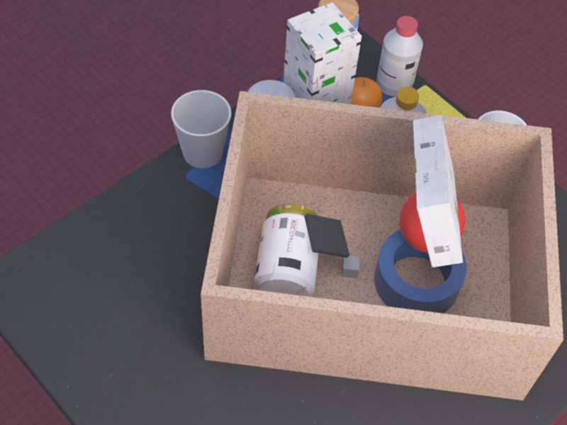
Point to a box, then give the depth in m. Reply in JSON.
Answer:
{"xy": [322, 55], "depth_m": 1.190}

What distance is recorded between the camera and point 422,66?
2.320 meters

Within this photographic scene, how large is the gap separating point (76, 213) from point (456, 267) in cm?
52.0

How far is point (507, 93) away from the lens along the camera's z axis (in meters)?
2.283

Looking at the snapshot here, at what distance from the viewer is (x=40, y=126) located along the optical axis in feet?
7.083

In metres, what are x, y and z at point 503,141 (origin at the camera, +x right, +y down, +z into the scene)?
(0.283, -0.091, 1.190)

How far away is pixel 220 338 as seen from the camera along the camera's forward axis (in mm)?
1110

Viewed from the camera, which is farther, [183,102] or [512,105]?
[512,105]

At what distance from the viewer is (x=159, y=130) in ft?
7.113

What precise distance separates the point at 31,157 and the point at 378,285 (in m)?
1.155

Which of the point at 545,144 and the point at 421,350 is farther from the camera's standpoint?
the point at 545,144

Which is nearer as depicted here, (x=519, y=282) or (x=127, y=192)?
(x=519, y=282)

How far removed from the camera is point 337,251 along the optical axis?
118.3cm

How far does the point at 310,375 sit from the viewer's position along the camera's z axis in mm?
1159

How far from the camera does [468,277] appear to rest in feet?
4.085

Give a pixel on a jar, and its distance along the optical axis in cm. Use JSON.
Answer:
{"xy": [286, 253], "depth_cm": 116.2}

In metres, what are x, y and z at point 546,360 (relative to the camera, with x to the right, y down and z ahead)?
(0.301, 0.170, 1.057)

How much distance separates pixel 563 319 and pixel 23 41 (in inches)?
62.67

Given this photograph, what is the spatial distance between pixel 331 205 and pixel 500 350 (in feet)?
1.151
